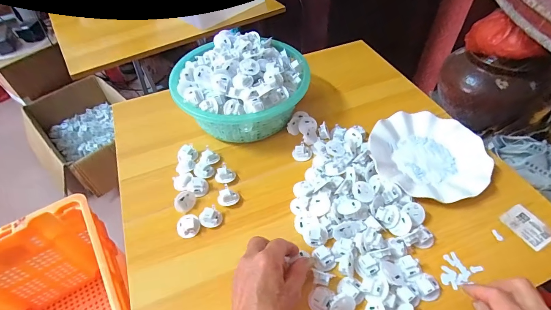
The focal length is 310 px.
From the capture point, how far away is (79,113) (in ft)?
4.362

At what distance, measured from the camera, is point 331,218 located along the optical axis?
1.418 ft

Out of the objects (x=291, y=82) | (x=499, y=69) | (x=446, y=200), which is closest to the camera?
(x=446, y=200)

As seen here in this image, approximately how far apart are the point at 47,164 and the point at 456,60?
149.3cm

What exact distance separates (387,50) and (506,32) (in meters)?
0.497

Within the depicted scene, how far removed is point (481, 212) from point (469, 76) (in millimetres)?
719

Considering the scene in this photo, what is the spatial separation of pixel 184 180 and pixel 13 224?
480mm

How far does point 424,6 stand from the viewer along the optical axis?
1193 millimetres

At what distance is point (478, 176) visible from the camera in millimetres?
471

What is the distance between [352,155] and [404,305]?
0.758 feet

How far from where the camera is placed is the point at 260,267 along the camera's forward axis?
0.318 m

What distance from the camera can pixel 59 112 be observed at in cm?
127.4

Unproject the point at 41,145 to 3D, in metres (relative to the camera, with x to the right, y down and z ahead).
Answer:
(-0.821, -0.035, 1.087)

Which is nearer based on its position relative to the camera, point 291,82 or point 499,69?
point 291,82

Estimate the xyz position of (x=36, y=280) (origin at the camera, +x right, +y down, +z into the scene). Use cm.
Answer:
(-61.3, 32.2, 79.4)

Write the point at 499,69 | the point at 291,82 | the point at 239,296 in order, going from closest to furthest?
the point at 239,296 → the point at 291,82 → the point at 499,69

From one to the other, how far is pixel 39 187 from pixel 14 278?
2.142 feet

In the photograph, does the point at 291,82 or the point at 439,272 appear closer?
the point at 439,272

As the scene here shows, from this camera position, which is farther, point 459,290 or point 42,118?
point 42,118

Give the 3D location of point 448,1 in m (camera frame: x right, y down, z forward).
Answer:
(0.629, -0.558, 1.127)

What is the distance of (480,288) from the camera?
1.114 feet

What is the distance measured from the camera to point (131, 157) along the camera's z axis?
1.791ft

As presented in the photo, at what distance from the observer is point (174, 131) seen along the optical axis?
2.020ft
